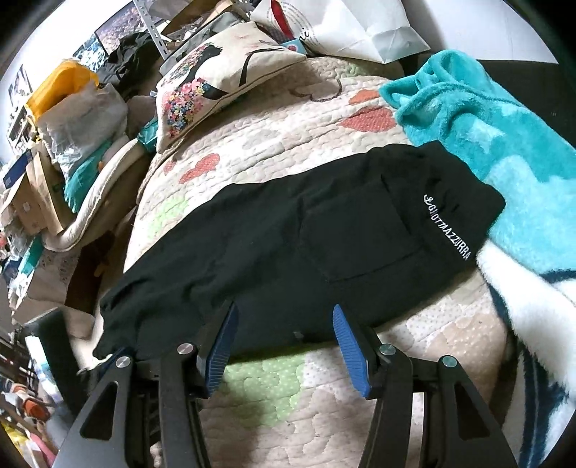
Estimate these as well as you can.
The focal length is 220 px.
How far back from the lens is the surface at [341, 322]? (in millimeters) 103 mm.
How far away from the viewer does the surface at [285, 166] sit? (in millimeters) 307 mm.
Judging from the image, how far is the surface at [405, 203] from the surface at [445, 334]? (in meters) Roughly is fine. 0.12 m.
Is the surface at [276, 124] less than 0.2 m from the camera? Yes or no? No.
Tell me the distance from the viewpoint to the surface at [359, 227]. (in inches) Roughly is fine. 7 in.
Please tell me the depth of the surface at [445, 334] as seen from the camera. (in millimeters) 128 mm.
